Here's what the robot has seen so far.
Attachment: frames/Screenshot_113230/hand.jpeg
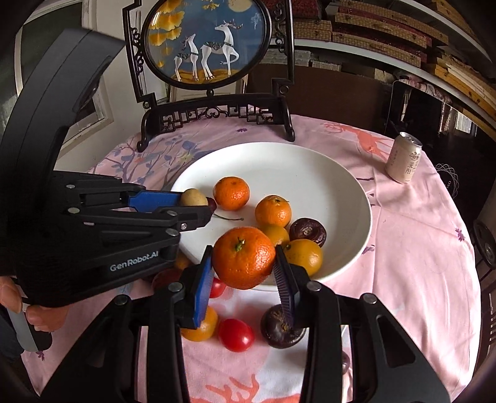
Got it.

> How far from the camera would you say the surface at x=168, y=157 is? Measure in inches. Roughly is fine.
about 15 inches
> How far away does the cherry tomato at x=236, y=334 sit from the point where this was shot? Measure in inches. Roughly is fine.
about 5 inches
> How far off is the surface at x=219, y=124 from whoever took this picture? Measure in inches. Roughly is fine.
about 19 inches
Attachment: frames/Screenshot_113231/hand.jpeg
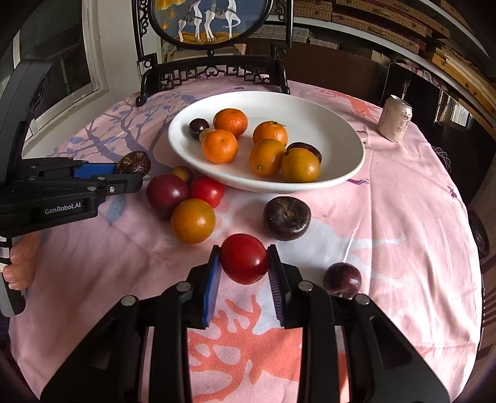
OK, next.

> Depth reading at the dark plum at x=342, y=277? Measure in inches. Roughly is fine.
about 4 inches
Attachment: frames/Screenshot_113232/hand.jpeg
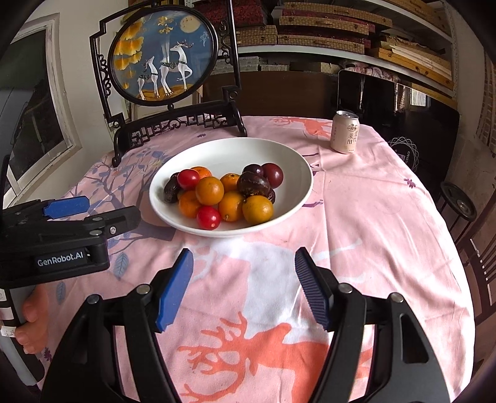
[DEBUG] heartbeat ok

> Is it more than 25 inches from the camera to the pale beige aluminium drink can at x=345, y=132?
no
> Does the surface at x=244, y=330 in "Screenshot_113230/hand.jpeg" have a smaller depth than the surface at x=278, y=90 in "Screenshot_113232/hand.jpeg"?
yes
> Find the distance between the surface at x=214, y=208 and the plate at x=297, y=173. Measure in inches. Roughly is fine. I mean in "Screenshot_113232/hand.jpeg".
about 6 inches
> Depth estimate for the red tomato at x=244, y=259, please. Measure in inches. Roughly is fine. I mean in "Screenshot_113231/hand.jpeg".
about 4 inches
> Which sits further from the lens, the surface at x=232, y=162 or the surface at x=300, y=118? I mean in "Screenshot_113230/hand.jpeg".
the surface at x=300, y=118
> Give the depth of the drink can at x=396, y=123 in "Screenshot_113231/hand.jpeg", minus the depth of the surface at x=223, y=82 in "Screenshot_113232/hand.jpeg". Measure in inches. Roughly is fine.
-31 inches
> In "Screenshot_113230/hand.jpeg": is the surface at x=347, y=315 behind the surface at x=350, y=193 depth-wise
no
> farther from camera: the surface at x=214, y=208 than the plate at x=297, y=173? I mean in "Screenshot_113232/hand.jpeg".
no
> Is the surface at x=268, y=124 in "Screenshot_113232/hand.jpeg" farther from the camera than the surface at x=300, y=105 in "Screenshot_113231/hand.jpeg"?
yes
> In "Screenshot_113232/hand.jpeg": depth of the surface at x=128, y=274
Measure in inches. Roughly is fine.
about 8 inches
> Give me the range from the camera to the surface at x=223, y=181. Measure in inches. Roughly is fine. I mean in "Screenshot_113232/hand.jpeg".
about 10 inches
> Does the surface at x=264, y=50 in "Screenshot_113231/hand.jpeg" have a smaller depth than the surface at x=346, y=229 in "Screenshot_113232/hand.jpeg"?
no
